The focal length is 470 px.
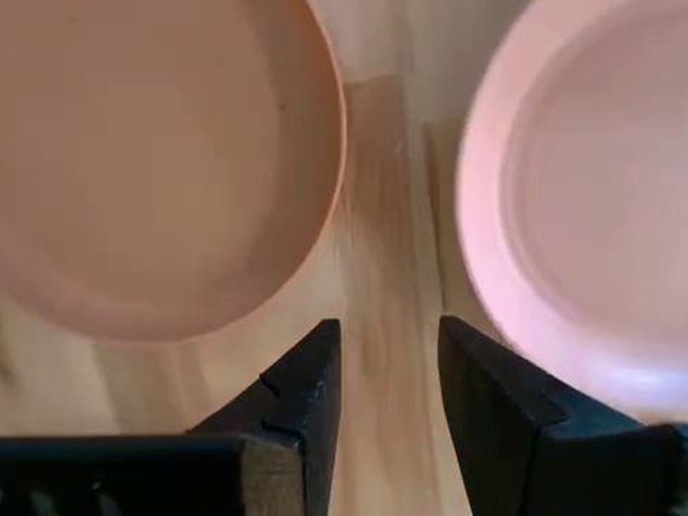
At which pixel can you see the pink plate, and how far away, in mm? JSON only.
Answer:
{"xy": [655, 187], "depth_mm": 197}

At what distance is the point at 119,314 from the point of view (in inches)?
8.57

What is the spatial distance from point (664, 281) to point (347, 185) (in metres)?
0.149

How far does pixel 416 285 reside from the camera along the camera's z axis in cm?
21.4

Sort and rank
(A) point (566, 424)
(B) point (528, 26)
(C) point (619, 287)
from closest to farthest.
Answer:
1. (A) point (566, 424)
2. (B) point (528, 26)
3. (C) point (619, 287)

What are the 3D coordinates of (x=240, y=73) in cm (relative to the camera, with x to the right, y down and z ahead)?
(-4.3, -7.7, 19.5)

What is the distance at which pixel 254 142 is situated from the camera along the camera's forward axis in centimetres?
20.2

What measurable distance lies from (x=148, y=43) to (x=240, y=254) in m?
0.096

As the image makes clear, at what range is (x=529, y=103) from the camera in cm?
19.3

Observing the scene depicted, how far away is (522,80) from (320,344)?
0.157m

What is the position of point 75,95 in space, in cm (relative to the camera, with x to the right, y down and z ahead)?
(-11.6, -7.0, 20.1)

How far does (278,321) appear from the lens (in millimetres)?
222

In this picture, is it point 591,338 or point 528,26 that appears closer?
point 528,26

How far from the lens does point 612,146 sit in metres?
0.194

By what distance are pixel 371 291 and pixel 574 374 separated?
3.68 inches

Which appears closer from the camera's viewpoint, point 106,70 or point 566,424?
point 566,424

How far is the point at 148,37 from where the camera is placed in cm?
19.3

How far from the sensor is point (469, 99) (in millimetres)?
193
